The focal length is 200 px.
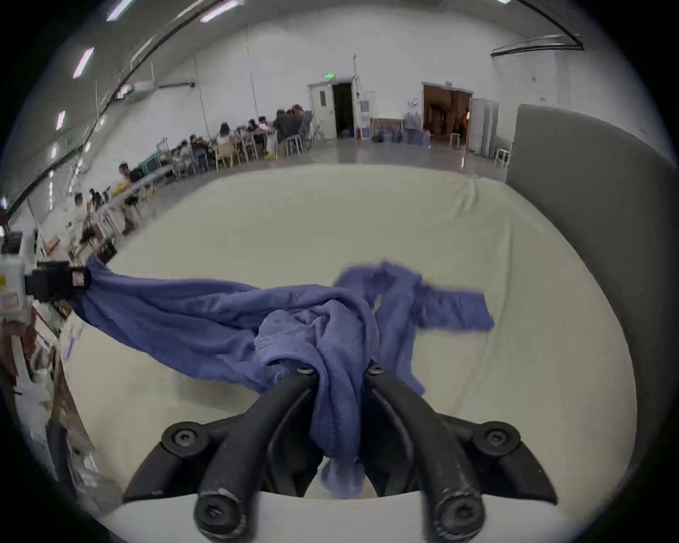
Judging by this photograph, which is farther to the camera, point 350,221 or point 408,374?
point 350,221

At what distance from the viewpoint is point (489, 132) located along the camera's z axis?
3687 mm

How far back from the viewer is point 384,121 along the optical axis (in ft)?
15.752

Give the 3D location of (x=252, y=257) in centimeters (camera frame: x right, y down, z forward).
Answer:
(-20.2, -3.2, 43.9)

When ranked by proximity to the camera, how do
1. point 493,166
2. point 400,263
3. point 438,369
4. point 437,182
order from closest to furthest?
1. point 438,369
2. point 400,263
3. point 437,182
4. point 493,166

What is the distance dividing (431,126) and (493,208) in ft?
24.038

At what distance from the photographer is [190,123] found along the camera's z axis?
17.384ft

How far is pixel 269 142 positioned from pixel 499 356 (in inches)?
201.31

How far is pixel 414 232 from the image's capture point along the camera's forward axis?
468 mm

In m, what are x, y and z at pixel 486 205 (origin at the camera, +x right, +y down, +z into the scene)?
(0.540, -0.243, 0.584)

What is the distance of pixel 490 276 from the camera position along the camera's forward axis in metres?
0.339

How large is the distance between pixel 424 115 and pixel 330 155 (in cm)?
416.4

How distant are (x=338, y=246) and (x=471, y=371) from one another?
0.350 metres

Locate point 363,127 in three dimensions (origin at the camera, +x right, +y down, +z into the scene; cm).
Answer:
(73.5, -450.4, 521.0)

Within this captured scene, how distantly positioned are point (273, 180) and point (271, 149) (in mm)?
4057

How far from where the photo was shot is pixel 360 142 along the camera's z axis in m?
5.147

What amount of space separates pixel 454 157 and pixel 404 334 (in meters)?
5.366

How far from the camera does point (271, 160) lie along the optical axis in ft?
13.454

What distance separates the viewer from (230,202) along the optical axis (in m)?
0.759

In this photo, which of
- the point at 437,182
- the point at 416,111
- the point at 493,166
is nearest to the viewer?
the point at 437,182

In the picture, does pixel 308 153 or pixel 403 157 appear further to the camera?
pixel 308 153

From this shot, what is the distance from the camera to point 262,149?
451.2 centimetres

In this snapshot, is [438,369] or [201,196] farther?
[201,196]
